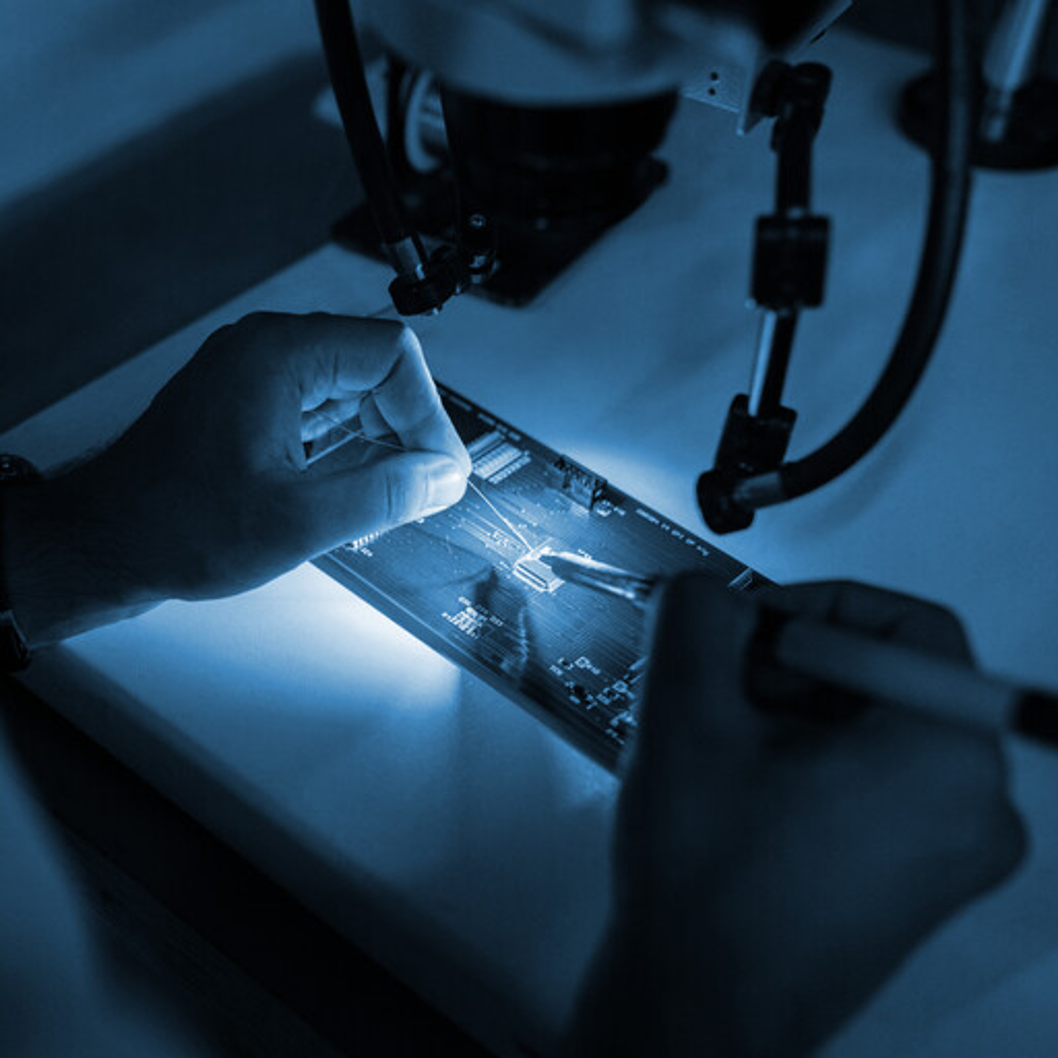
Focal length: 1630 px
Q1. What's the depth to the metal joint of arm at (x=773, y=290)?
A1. 50.5 centimeters

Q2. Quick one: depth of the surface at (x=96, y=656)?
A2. 61.9 centimeters

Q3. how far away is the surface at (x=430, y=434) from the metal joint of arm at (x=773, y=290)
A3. 19.4 centimeters

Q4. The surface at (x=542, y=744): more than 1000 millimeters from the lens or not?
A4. No

